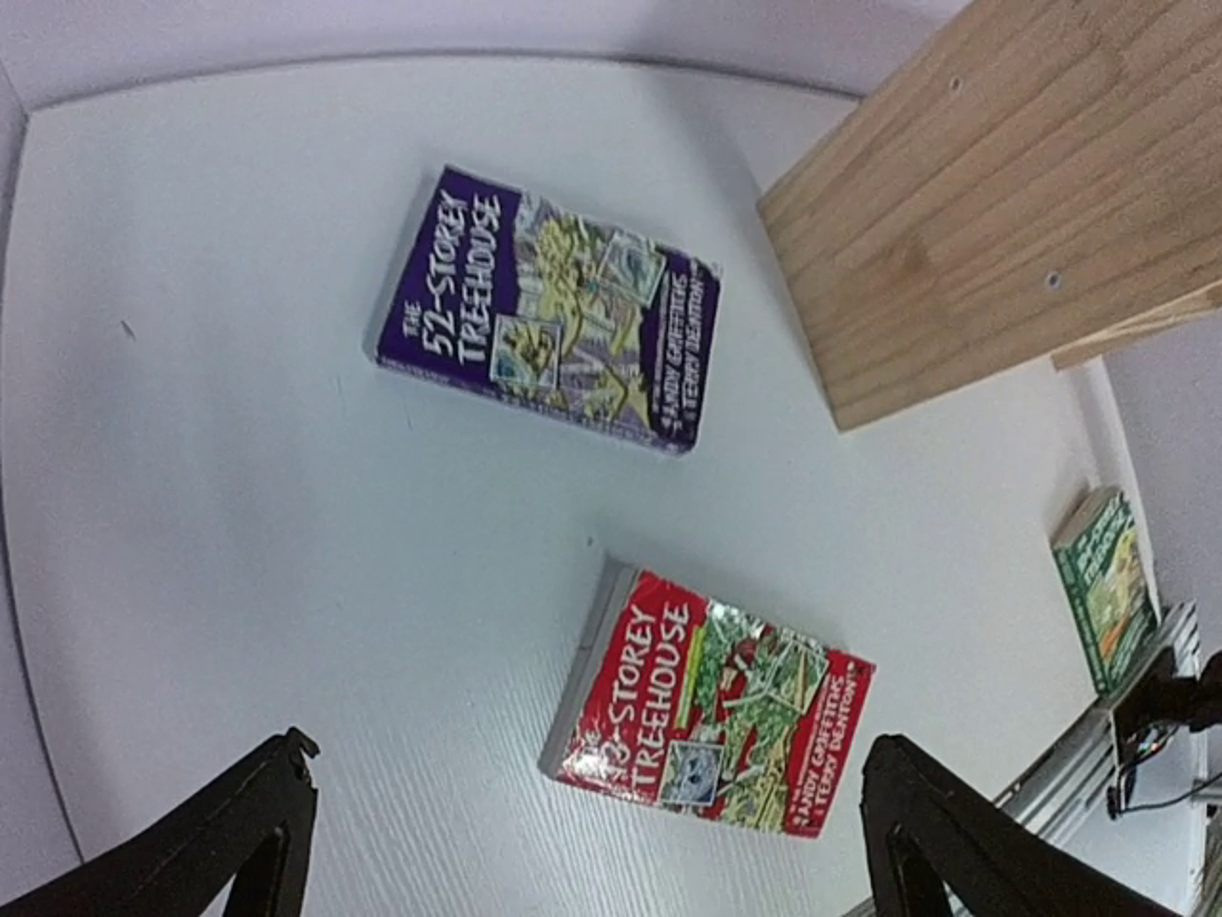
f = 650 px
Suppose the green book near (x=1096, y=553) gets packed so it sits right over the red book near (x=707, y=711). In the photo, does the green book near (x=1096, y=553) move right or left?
Left.

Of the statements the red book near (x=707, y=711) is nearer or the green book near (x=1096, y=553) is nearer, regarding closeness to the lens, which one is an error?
The green book is nearer.

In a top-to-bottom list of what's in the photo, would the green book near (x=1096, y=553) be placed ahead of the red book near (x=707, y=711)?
Yes.

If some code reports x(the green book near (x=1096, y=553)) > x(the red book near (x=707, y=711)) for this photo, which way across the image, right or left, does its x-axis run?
Right.

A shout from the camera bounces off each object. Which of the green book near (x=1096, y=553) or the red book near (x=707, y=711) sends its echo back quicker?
The red book.

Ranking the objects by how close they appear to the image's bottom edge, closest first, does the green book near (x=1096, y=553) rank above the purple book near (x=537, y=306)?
Yes.

